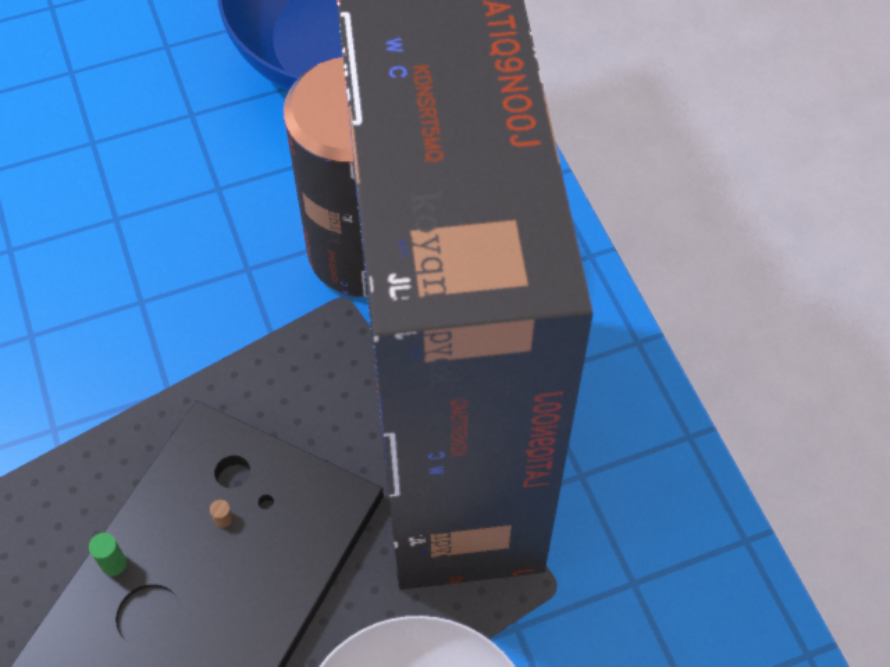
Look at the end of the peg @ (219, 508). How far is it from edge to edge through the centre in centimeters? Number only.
0.9
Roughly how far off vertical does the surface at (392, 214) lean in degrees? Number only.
90
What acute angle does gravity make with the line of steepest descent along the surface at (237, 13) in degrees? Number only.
31
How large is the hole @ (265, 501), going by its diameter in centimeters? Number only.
0.8
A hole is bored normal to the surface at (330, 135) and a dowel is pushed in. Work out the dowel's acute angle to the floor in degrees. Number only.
90
